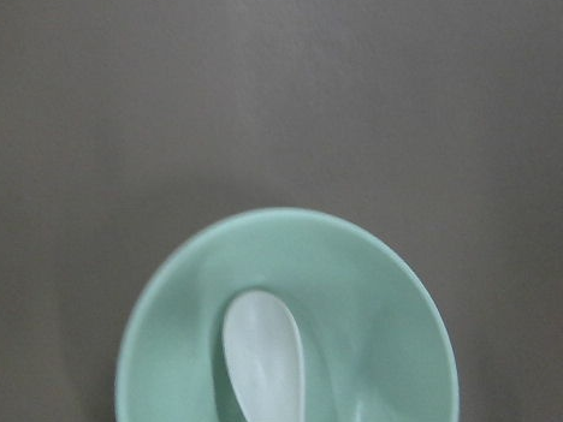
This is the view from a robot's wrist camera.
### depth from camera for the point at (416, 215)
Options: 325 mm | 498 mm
325 mm

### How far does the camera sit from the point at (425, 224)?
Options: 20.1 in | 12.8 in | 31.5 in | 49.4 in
12.8 in

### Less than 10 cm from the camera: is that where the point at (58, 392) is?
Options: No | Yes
No

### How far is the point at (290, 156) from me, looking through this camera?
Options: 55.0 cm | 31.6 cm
31.6 cm

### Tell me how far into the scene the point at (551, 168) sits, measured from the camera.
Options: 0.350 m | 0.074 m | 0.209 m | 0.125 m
0.350 m

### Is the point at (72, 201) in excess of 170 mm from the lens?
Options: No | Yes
Yes

